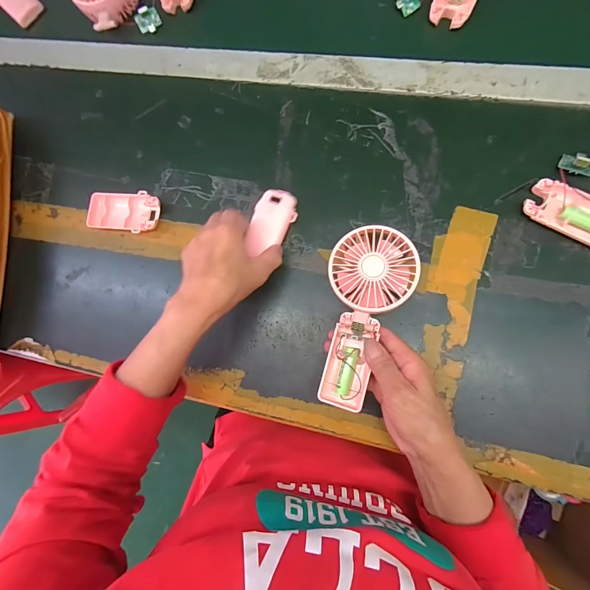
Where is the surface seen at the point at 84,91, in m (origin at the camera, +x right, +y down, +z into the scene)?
(-0.283, -0.273, 0.434)

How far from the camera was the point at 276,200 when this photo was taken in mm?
371

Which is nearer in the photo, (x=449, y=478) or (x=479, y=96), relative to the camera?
(x=449, y=478)

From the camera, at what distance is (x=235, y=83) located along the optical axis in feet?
1.34

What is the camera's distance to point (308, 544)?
0.698 ft

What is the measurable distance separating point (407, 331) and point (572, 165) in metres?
0.24

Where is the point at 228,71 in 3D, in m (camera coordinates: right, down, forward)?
(-0.085, -0.286, 0.413)

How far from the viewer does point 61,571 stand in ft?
0.67

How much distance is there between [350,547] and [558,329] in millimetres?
288

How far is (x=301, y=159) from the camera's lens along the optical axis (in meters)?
0.39

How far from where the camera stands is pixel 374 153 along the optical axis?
0.38 metres

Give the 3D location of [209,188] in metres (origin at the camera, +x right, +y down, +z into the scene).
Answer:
(-0.107, -0.133, 0.403)

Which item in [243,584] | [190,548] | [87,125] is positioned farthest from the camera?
[87,125]

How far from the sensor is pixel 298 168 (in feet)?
1.28

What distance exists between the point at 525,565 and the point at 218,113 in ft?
1.84

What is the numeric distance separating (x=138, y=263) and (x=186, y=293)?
0.16 metres

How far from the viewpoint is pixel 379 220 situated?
36.9 cm

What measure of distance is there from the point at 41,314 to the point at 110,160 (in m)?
0.22

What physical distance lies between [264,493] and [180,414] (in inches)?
36.83

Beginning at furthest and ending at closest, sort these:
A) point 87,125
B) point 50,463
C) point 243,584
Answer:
point 87,125 > point 50,463 > point 243,584

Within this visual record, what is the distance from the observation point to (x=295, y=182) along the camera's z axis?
0.39m

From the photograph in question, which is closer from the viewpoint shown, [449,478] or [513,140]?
[449,478]
